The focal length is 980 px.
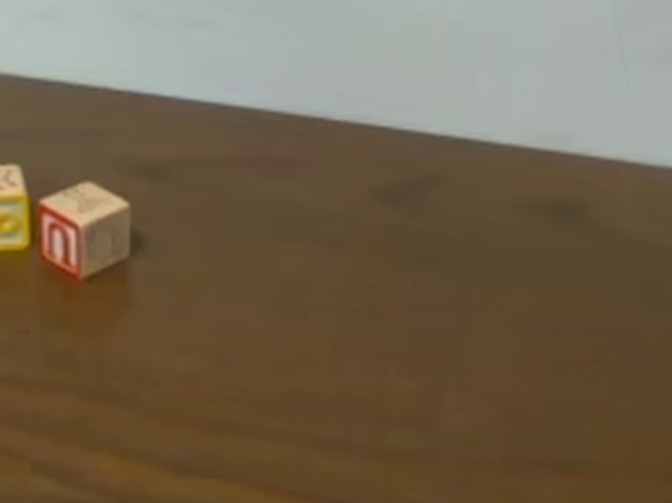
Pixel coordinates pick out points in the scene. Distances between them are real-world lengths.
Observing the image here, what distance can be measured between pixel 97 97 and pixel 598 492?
0.380 metres

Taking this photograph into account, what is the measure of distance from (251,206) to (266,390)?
5.79 inches

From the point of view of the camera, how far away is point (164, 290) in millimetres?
432

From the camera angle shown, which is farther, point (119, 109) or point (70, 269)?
point (119, 109)

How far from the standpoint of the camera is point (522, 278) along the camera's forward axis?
1.593 ft

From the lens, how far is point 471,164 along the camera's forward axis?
1.925 feet

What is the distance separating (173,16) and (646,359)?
0.323 meters

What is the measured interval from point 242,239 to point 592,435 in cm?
18.4

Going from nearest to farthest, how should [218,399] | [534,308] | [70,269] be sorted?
1. [218,399]
2. [70,269]
3. [534,308]

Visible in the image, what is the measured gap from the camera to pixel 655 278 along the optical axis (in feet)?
1.653

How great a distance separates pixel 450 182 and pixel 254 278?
16.0cm

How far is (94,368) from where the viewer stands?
37.9 cm

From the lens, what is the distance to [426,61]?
57.7cm

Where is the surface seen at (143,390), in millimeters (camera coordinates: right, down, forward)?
(-75, 54, 373)

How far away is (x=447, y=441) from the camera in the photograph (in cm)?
37.7

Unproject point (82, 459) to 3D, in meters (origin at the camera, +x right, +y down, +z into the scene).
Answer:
(-0.089, 0.073, 0.336)

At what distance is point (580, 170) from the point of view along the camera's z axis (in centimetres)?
60.0

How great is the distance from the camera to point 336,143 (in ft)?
1.921

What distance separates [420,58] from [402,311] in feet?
0.624

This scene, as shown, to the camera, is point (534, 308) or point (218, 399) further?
point (534, 308)

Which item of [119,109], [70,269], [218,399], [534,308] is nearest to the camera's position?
[218,399]

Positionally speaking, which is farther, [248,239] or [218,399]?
[248,239]

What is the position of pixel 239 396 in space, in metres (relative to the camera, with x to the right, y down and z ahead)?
(-0.039, 0.056, 0.380)
